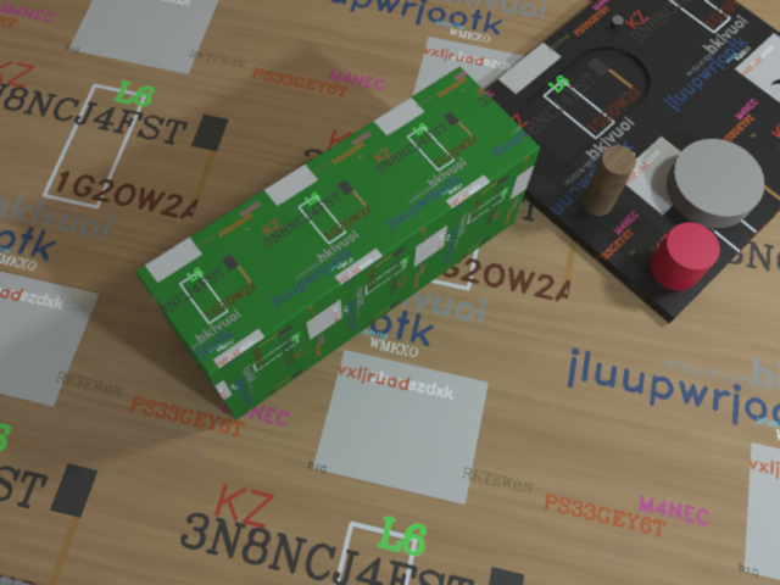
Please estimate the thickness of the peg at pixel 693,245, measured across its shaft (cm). 2.9
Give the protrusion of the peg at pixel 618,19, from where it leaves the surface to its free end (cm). 0.6
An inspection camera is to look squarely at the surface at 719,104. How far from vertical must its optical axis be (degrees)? 0
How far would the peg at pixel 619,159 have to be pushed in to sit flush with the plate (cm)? 4.8
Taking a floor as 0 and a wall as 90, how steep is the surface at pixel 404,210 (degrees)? 0
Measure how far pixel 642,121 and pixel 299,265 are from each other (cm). 26.1
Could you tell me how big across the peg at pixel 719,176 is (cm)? 5.4
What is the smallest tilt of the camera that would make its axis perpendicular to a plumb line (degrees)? 67
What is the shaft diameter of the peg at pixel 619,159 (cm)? 1.9
